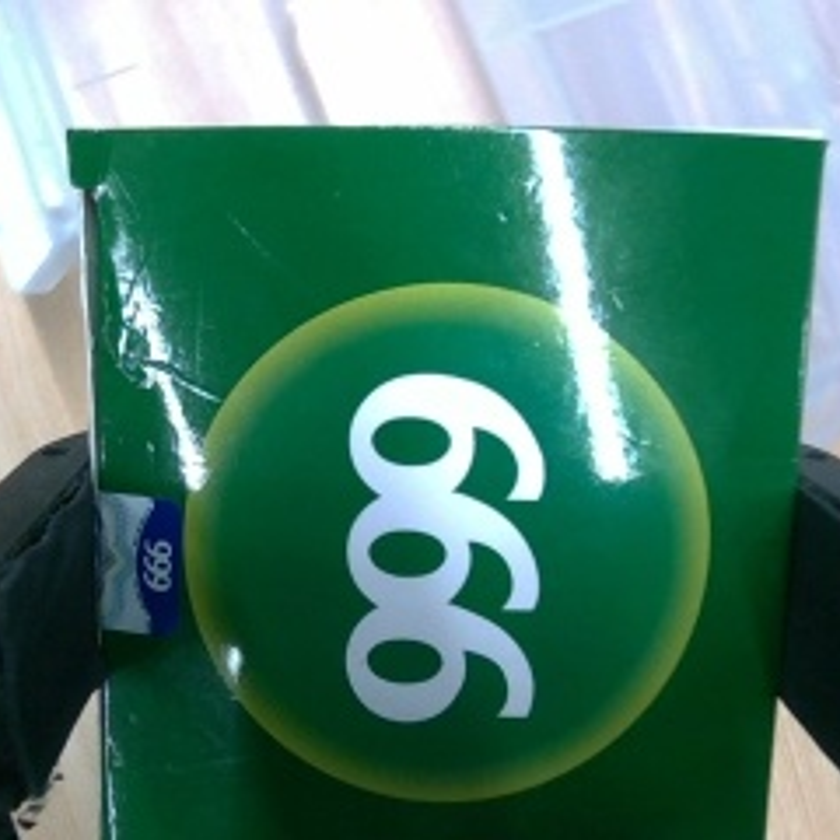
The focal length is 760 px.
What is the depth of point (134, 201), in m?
0.077
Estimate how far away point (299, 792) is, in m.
0.083
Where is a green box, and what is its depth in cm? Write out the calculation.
Location: (449, 330)
Edge pixels: (99, 484), (792, 484)
Size in pixels = 792 - 99 = 693 px
Real size ≈ 7.3 cm
Distance from the camera = focal length · real size / size in pixels = 760 · 7.3 / 693 = 8.0 cm
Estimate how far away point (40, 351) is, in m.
0.294
